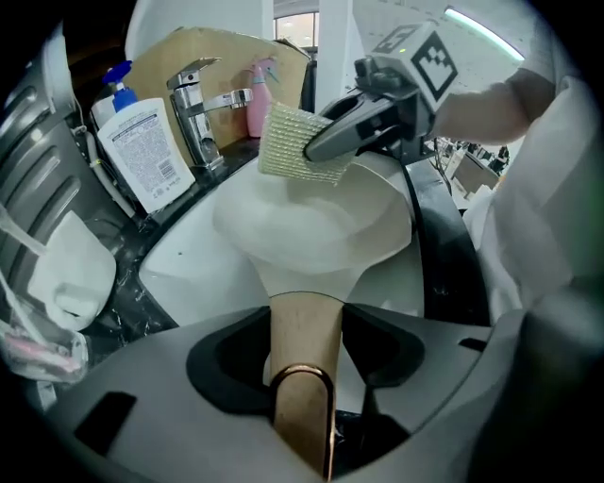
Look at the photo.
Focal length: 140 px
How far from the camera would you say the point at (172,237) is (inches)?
About 6 inches
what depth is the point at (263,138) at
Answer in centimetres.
About 13 centimetres
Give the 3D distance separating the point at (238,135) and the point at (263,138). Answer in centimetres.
About 28 centimetres
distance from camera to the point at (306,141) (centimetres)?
About 14 centimetres
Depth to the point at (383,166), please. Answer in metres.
About 0.26 metres
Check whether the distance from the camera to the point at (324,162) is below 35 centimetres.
Yes
